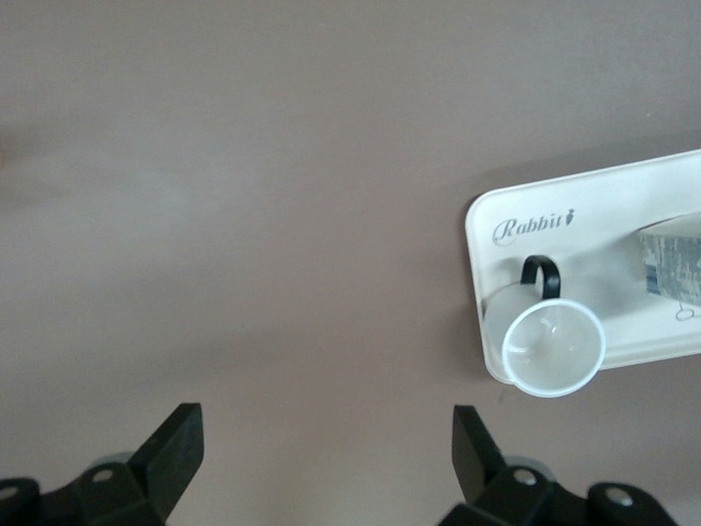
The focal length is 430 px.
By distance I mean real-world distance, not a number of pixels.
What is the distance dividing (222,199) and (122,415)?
30.1 cm

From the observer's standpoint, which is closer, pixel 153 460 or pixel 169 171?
pixel 153 460

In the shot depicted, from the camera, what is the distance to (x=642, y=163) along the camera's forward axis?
43.0 centimetres

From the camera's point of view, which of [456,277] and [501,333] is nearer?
[501,333]

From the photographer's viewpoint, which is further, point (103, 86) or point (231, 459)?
point (231, 459)

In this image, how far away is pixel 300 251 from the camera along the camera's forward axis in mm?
469

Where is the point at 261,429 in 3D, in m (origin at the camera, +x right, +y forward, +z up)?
(-0.113, 0.518, -0.197)

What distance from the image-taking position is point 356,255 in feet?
1.533

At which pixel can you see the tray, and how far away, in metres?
(515,218), 0.450 metres

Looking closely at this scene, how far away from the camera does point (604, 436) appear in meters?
0.504

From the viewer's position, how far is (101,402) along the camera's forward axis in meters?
0.518

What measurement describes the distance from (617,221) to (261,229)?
381 mm

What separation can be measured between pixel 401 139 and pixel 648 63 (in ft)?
0.829

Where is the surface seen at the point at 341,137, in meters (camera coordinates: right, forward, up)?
(-0.013, 0.441, 0.135)

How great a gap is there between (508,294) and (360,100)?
0.253 metres

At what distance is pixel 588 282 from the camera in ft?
1.520

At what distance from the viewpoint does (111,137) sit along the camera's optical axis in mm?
449

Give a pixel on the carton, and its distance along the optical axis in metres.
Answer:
(670, 263), 0.396 metres

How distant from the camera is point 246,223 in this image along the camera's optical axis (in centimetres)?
46.4

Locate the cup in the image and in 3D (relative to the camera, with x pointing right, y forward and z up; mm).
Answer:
(553,349), at (221, 468, -90)
